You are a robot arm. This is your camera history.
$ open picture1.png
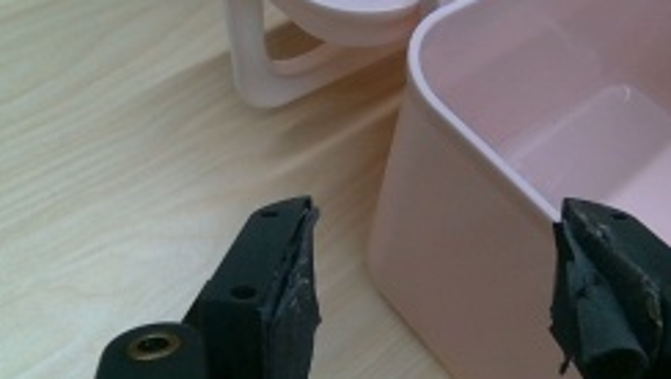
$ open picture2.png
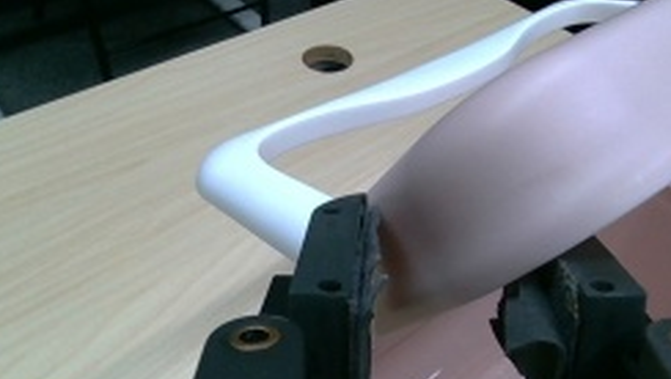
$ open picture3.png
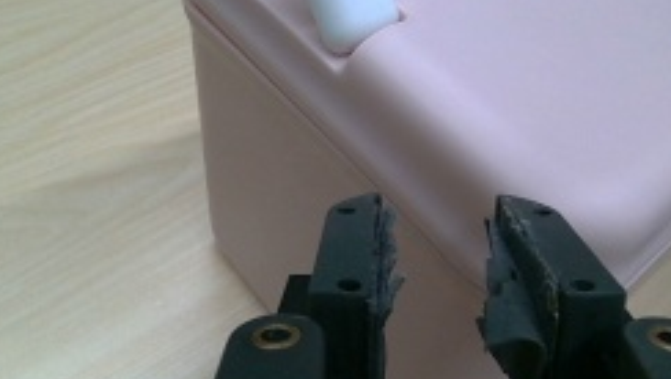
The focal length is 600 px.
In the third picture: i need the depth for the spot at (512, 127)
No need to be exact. 125 millimeters.
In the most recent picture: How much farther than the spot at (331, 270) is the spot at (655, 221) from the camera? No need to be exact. 37 millimeters farther.
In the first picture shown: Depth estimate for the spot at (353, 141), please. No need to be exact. Roughly 299 millimeters.
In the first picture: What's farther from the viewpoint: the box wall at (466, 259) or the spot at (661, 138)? The more distant is the spot at (661, 138).
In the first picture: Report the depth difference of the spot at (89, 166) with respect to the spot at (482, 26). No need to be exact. Around 91 millimeters deeper.
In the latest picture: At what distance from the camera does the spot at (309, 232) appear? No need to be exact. The camera is 186 millimeters from the spot at (309, 232).
